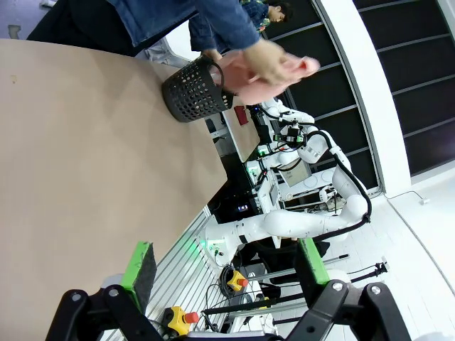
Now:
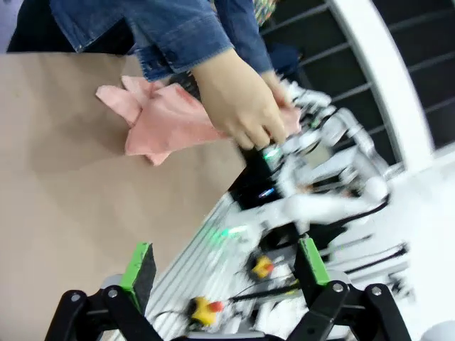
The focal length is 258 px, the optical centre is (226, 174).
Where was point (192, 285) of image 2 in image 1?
[167, 294]
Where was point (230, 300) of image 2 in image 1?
[203, 312]
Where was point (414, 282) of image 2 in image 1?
hidden
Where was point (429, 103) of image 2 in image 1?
[413, 128]
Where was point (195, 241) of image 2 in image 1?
[172, 250]
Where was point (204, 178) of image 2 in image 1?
[186, 187]
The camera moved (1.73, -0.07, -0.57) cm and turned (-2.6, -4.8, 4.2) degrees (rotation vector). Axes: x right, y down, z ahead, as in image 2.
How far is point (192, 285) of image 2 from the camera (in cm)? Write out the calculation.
Same point in image 1: (167, 294)
Lens distortion: too large to triangulate
Estimated depth: about 83.8 cm
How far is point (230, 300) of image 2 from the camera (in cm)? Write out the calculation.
Same point in image 1: (203, 312)
Lens distortion: too large to triangulate
Estimated depth: about 88.8 cm
